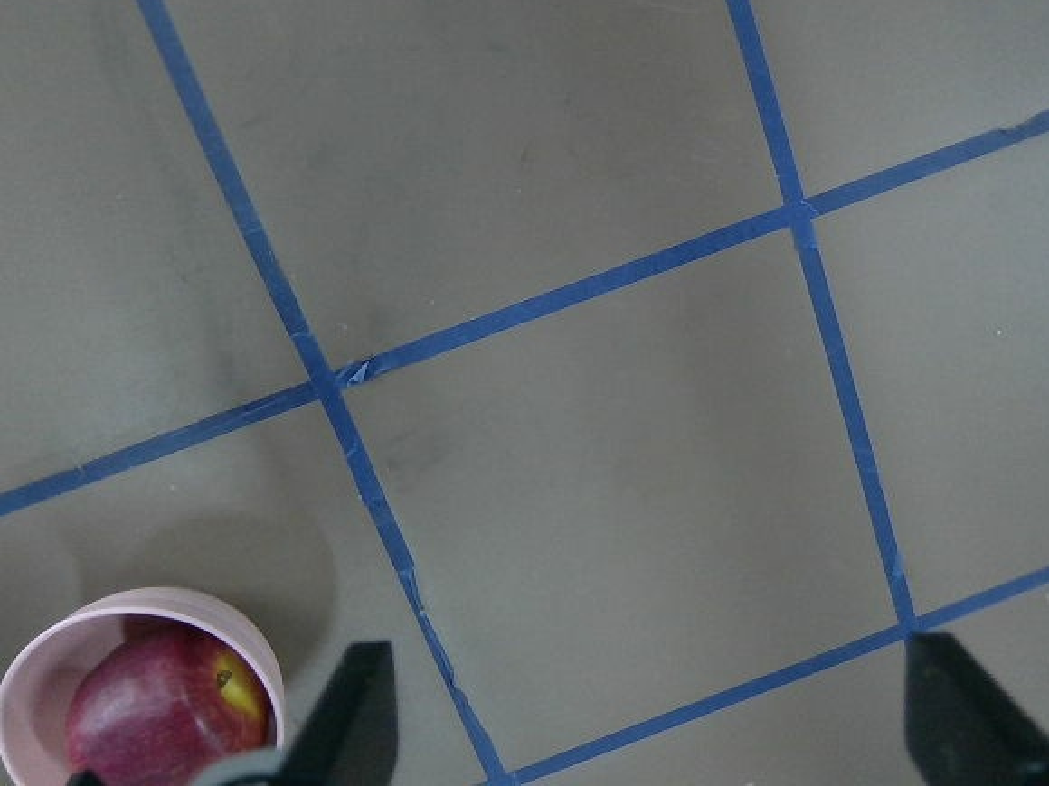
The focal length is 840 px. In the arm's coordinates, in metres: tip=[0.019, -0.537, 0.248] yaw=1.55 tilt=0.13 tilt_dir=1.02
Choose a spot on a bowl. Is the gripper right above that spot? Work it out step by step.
Bowl: at (42, 678)
Going straight down, the gripper lands at: (556, 393)
Offset right in the picture ≈ -0.234 m
Offset up in the picture ≈ -0.114 m
Picture right, in the arm's axes = (cos(yaw), sin(yaw)) = (cos(1.55), sin(1.55)) = (0.021, 1.000)
Picture up, in the arm's axes = (-sin(yaw), cos(yaw)) = (-1.000, 0.021)
Move = offset right · picture right + offset up · picture up = -0.234 · (0.021, 1.000) + (-0.114) · (-1.000, 0.021) = (0.109, -0.236) m
New position = tip + move = (0.019, -0.537) + (0.109, -0.236) = (0.128, -0.773) m
Length of the move = √(0.109² + (-0.236)²) = 0.260 m
Lined up (within 0.02 m)? 0.260 ≥ 0.02, so no
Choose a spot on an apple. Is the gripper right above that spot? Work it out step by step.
Apple: at (170, 703)
Going straight down, the gripper lands at: (556, 393)
Offset right in the picture ≈ -0.169 m
Offset up in the picture ≈ -0.115 m
Picture right, in the arm's axes = (cos(yaw), sin(yaw)) = (cos(1.55), sin(1.55)) = (0.021, 1.000)
Picture up, in the arm's axes = (-sin(yaw), cos(yaw)) = (-1.000, 0.021)
Move = offset right · picture right + offset up · picture up = -0.169 · (0.021, 1.000) + (-0.115) · (-1.000, 0.021) = (0.111, -0.171) m
New position = tip + move = (0.019, -0.537) + (0.111, -0.171) = (0.130, -0.708) m
Length of the move = √(0.111² + (-0.171)²) = 0.204 m
Lined up (within 0.02 m)? 0.204 ≥ 0.02, so no
